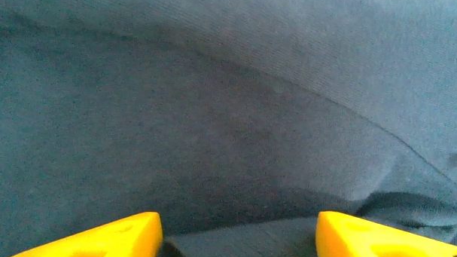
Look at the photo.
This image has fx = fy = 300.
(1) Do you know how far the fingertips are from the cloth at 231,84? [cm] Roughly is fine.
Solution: 5 cm.
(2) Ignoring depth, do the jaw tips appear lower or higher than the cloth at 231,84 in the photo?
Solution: Lower.
